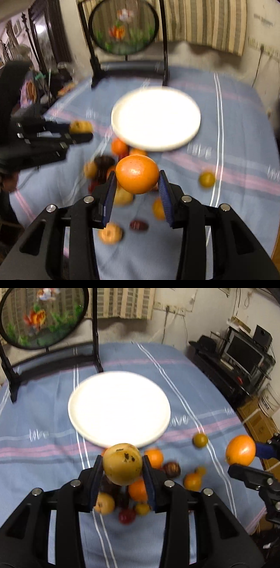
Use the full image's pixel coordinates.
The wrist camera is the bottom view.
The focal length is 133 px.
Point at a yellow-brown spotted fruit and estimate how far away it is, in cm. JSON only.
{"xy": [122, 464], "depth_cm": 9.9}
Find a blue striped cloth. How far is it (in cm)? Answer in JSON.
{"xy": [25, 460], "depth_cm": 24.5}
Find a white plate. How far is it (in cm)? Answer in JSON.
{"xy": [87, 425], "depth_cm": 30.0}
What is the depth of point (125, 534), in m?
0.181
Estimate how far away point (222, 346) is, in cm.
96.2
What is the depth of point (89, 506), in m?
0.064
